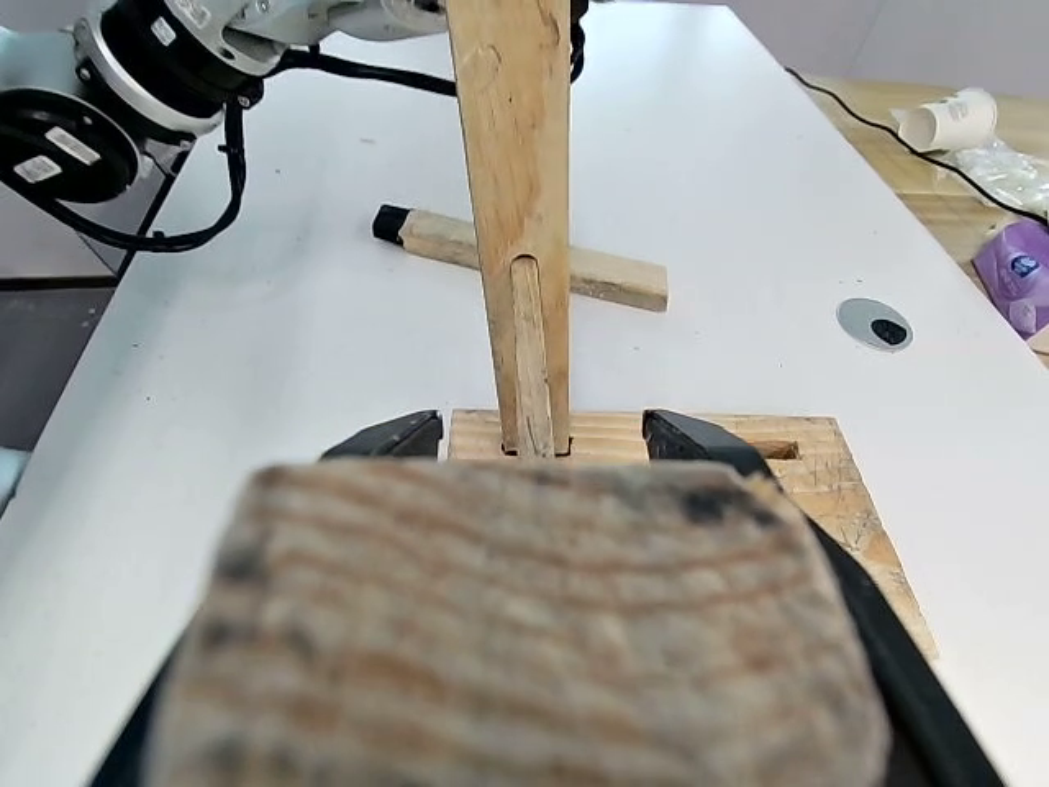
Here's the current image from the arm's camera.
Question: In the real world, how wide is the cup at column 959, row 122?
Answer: Roughly 2.4 inches.

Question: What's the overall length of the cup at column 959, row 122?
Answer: Roughly 4.6 inches.

